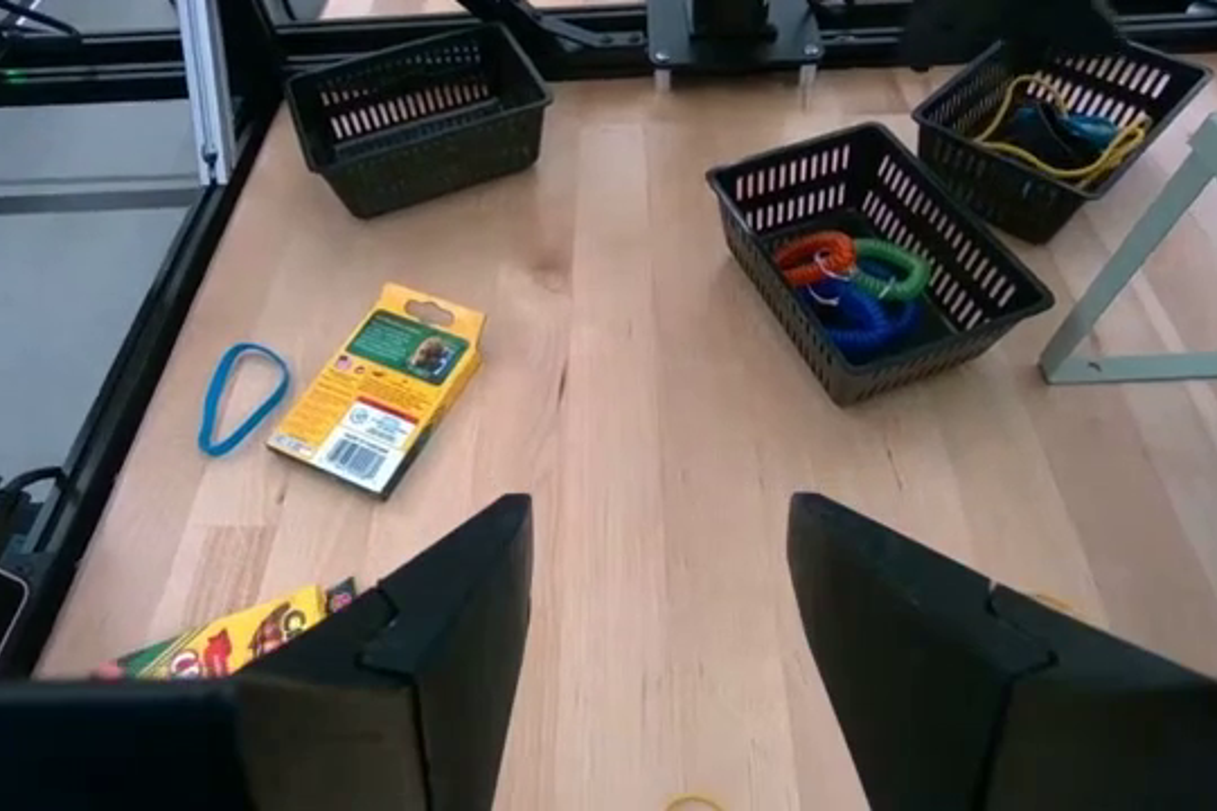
The object referred to as the yellow crayon box @ column 357, row 429 is roughly 112 mm long.
